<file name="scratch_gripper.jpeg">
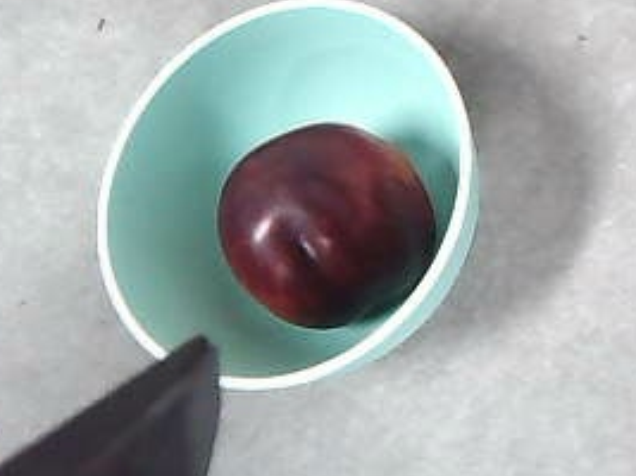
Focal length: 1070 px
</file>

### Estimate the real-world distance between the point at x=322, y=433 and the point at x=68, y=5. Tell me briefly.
It's about 21.3 centimeters.

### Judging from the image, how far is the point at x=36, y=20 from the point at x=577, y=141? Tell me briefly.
It comes to 23.7 centimeters.

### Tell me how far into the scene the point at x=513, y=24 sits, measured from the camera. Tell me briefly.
I'd say 36.4 centimeters.

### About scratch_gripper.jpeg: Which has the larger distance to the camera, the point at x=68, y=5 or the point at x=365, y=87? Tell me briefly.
Farther: the point at x=68, y=5

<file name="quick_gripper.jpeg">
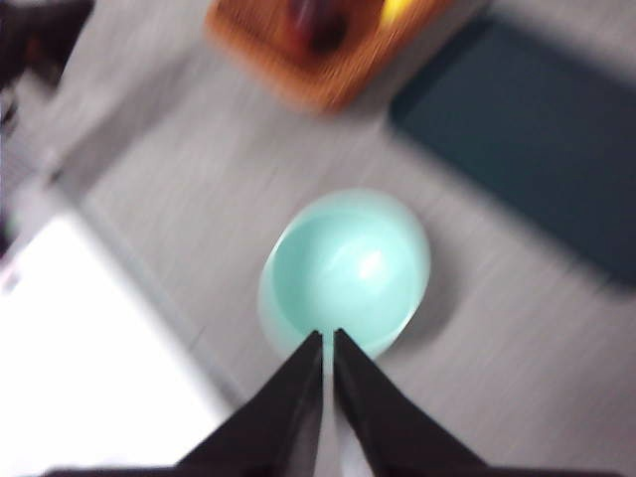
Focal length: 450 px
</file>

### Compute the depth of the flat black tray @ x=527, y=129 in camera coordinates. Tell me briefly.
Close to 39.8 centimeters.

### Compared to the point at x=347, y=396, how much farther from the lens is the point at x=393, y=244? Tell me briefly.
27.9 centimeters.

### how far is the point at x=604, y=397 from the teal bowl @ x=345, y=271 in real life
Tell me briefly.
It's about 20.9 centimeters.

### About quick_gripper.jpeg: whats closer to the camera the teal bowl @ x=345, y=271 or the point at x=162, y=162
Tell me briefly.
The teal bowl @ x=345, y=271 is nearer.

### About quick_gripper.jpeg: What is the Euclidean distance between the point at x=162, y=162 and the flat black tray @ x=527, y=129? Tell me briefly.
Estimated: 36.7 centimeters.

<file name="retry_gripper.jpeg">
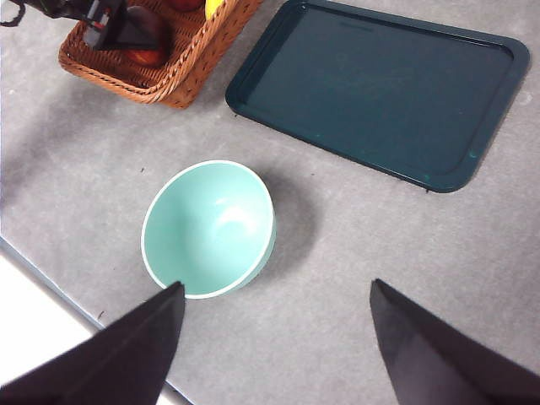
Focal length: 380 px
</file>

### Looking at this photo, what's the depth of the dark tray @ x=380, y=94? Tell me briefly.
It's 37.1 centimeters away.

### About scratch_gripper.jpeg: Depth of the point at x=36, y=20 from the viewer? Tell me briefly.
Roughly 45.7 centimeters.

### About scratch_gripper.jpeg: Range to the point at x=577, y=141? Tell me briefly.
Estimated at 34.3 centimeters.

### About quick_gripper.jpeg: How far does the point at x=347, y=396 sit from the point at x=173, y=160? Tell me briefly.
Close to 44.4 centimeters.

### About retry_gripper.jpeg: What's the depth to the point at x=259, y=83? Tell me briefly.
About 42.3 centimeters.

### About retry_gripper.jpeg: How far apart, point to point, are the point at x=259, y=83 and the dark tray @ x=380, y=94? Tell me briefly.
13.3 centimeters or so.

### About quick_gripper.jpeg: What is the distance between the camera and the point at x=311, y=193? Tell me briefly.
Maybe 43.0 centimeters.

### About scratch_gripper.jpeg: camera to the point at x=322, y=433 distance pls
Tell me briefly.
35.5 centimeters or so.

